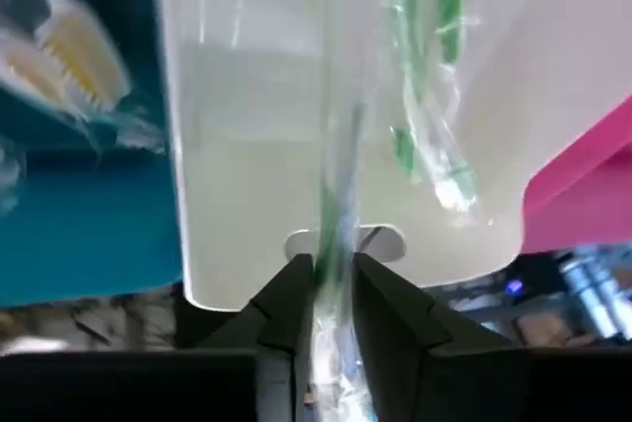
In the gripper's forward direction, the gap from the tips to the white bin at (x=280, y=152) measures 0.083 meters.
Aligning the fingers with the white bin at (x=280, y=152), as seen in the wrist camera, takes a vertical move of 0.017 meters up.
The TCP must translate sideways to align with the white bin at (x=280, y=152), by 0.021 meters to the left.
